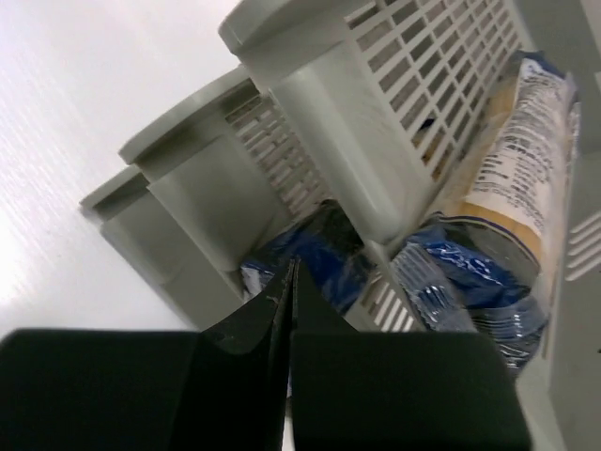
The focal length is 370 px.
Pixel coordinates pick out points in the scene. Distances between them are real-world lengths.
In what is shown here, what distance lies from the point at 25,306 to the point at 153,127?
6.28 inches

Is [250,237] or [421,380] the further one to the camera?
[250,237]

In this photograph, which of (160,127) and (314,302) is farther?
(160,127)

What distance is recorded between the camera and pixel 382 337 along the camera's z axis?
3.4 centimetres

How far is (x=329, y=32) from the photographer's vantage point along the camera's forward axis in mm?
129

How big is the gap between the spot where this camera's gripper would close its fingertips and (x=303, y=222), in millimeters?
67

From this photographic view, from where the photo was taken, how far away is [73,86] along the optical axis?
0.275m

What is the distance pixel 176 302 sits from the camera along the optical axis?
0.283 metres

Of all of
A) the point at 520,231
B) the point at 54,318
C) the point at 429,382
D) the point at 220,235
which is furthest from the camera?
the point at 54,318

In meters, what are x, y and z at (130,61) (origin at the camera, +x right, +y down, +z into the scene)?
(-0.150, -0.136, 0.308)

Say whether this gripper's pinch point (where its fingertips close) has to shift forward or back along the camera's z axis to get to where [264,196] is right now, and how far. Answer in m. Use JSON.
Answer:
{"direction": "forward", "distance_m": 0.071}

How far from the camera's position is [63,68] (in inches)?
10.75

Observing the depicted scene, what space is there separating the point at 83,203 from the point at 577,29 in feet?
1.377

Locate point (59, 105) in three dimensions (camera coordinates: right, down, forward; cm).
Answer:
(-18.2, -8.6, 26.6)

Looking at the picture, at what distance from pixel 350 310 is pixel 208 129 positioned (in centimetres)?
12.5

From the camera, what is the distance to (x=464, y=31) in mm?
240

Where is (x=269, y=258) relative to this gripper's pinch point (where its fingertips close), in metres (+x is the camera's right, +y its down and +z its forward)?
(-0.015, 0.000, 0.046)

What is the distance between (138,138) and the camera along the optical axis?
6.59 inches

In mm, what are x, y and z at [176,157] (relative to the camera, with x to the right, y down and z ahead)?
(-66, -33, 183)

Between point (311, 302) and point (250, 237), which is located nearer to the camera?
point (311, 302)

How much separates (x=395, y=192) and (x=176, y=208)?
0.355 feet

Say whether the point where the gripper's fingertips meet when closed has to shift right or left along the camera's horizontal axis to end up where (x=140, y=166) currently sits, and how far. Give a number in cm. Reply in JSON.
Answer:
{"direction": "left", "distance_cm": 7.3}

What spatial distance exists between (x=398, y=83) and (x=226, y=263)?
122mm

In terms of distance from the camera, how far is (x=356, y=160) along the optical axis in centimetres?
11.9

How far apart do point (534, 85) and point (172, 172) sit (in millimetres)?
227

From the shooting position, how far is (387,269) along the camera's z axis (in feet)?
0.410

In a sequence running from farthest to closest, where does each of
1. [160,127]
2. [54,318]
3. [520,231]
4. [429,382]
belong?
[54,318], [160,127], [520,231], [429,382]
